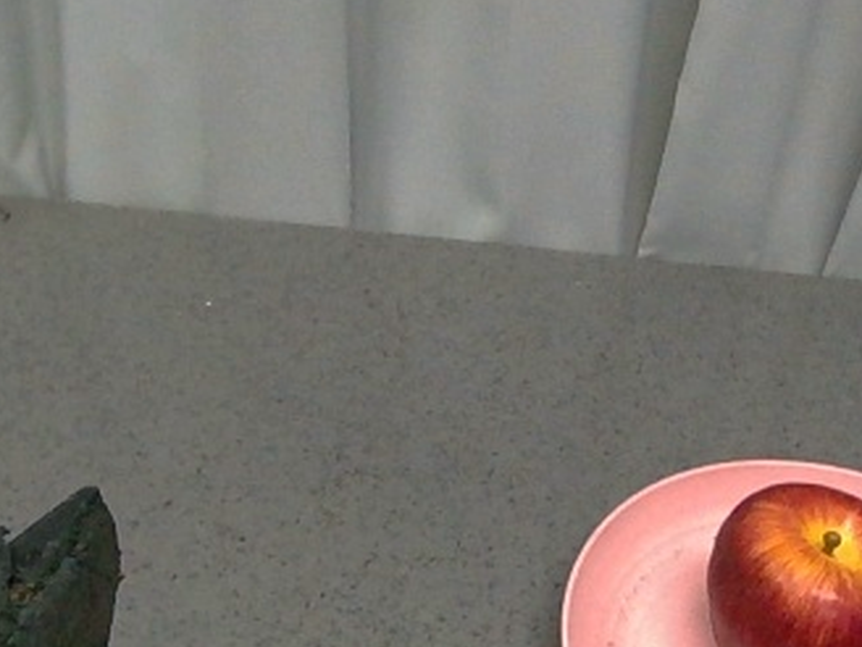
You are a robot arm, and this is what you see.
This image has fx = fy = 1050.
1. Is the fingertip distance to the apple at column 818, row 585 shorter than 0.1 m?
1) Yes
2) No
2
